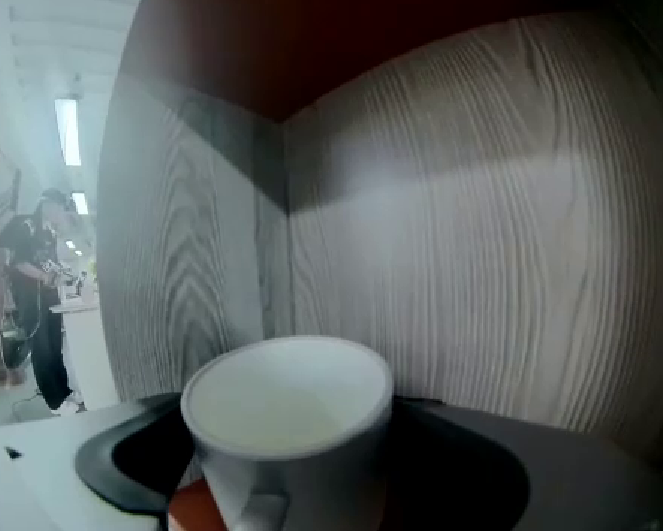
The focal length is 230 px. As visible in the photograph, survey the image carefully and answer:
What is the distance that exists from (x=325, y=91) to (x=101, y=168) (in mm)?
167

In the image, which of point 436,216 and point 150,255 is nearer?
point 150,255

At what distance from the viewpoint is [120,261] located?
0.297 feet

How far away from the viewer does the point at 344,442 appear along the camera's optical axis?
6.8 centimetres

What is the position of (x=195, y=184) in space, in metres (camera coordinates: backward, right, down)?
(-0.130, -0.089, -0.057)

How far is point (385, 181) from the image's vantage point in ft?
0.50

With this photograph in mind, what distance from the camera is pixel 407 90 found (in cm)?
13.6

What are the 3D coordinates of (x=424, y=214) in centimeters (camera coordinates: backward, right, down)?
(-13.9, 5.8, -3.2)

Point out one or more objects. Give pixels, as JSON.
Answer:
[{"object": "white ceramic cup", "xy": [289, 434]}]

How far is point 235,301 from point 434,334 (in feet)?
0.45

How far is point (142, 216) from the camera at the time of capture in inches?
4.01

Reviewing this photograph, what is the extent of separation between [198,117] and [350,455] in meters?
0.22

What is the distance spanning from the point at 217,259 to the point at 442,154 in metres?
0.16

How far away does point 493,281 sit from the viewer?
11.7 centimetres

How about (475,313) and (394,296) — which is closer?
(475,313)

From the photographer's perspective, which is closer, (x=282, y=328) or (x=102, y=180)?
(x=102, y=180)

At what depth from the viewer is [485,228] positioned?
4.69 inches

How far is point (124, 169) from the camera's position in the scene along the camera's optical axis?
93 mm
